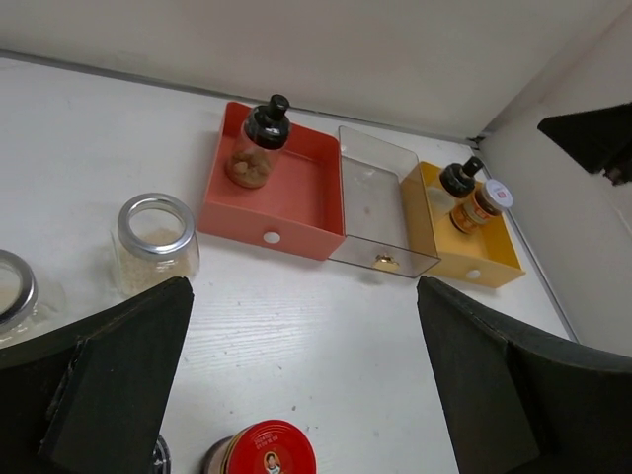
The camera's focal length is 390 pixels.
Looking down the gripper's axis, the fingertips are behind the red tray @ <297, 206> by 12.8 inches.
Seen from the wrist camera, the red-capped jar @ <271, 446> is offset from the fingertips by 1.1 inches to the left.
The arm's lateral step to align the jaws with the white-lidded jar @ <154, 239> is 5.7 inches to the left.
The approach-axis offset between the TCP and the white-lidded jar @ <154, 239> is 5.7 inches.
